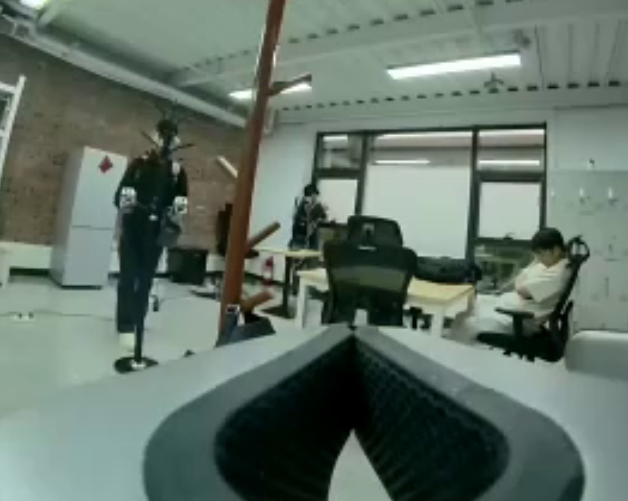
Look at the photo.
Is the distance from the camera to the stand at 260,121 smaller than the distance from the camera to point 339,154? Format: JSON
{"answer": true}

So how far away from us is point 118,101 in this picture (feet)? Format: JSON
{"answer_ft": 13.0}

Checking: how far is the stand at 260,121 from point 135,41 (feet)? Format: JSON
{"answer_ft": 13.3}

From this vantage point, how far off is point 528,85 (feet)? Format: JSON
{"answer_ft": 11.0}

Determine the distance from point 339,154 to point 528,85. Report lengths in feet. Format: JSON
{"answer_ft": 8.8}

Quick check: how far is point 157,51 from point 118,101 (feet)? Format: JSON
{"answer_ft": 2.6}

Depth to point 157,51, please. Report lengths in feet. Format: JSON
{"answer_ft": 12.1}

